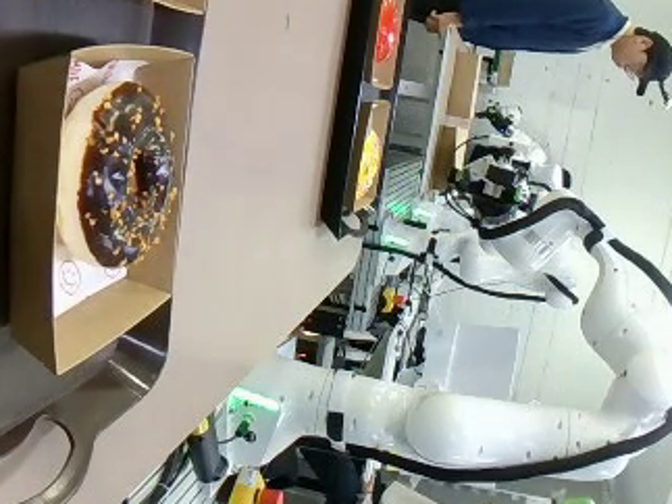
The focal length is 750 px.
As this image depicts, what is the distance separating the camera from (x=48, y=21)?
32.7 cm

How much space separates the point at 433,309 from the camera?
9.720 ft

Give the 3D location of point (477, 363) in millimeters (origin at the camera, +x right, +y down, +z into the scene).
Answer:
(540, 424, 2825)

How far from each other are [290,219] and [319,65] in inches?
6.97

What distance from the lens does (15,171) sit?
31.7 cm

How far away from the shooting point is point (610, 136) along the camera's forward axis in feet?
15.28

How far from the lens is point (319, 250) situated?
1.01m

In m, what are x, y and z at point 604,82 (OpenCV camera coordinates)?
(1.724, -1.107, 4.587)

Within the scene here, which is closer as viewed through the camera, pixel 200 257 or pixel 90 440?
pixel 90 440

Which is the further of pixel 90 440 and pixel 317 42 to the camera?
pixel 317 42

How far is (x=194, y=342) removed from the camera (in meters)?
0.61

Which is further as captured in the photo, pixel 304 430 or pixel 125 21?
pixel 304 430

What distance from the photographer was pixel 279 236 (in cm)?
80.9

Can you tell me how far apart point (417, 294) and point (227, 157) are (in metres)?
2.38

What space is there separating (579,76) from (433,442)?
4.03 m

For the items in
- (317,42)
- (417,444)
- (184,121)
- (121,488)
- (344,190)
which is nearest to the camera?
(184,121)

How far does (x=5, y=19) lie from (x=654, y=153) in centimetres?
493.1

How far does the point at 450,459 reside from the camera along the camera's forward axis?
1078mm

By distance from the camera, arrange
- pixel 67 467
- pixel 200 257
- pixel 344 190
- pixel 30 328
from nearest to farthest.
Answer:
1. pixel 30 328
2. pixel 67 467
3. pixel 200 257
4. pixel 344 190

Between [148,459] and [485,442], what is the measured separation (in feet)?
2.14

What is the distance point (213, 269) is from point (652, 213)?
15.317ft

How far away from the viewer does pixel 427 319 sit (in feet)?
9.73

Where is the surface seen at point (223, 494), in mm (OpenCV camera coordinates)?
(-197, 418, 1252)
